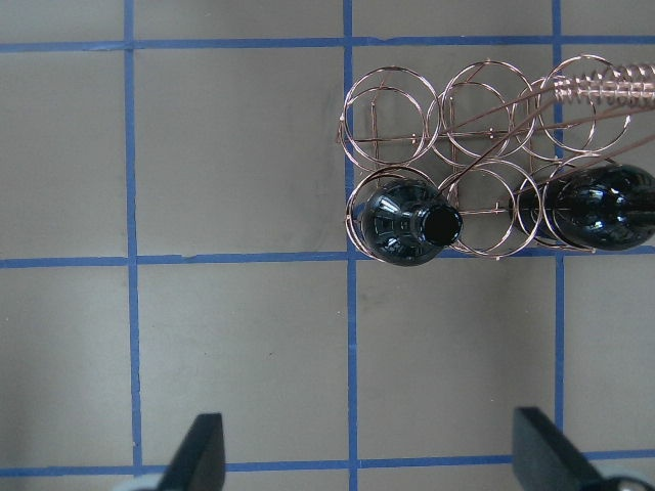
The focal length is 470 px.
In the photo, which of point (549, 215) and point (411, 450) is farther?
point (411, 450)

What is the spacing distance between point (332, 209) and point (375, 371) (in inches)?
7.55

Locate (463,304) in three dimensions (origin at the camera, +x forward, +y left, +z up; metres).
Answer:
(0.540, -0.148, -0.071)

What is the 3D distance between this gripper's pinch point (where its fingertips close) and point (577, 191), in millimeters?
316

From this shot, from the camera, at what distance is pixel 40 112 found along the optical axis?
52.2 cm

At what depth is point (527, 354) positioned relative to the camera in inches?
21.38

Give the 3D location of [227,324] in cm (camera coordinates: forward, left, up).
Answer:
(53.5, 12.0, -9.3)

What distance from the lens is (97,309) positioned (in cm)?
53.0

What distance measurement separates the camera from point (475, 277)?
0.54 meters

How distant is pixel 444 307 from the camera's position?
0.54 m

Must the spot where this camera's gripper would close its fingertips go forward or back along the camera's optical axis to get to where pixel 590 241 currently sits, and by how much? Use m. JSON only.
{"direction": "forward", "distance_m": 0.230}

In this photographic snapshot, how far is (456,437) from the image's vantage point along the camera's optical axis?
54.4cm

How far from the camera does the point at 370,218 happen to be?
0.37 meters

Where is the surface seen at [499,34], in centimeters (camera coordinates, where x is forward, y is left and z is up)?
(53.3, -18.8, 23.5)

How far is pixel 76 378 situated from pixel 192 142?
29.7cm

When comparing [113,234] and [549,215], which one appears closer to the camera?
[549,215]

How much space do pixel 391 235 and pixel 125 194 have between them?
1.079 feet

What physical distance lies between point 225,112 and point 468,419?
0.45 metres

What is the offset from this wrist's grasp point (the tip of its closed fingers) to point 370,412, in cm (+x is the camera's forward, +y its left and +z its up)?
(38.1, -3.2, -13.5)

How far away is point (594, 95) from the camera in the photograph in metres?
0.21

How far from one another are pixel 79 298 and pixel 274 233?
0.756 ft

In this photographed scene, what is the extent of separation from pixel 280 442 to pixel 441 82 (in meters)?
0.45

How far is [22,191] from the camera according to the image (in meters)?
0.52

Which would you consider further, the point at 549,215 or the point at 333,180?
the point at 333,180

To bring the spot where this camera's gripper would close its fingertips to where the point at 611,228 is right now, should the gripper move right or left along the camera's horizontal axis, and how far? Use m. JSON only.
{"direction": "right", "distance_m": 0.207}
